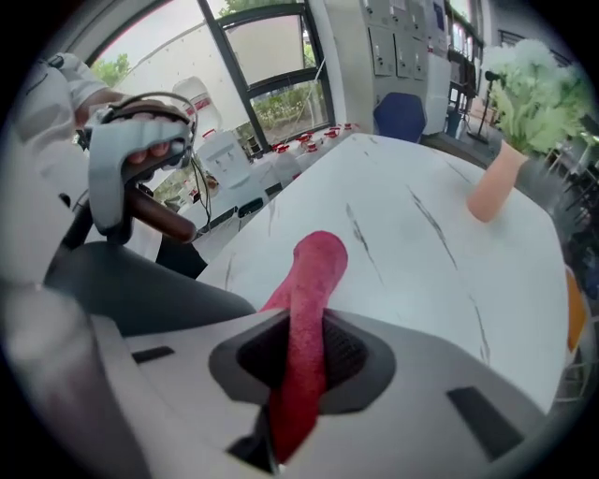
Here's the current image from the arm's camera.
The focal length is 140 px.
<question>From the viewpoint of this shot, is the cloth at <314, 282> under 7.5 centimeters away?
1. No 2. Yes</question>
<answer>1</answer>
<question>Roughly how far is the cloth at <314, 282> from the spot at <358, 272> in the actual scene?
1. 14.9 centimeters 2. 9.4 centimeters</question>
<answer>2</answer>
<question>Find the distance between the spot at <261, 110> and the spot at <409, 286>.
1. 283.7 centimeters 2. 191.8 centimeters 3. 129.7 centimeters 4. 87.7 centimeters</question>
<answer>2</answer>
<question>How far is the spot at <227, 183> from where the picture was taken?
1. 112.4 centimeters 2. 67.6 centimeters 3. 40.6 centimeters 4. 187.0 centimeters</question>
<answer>1</answer>
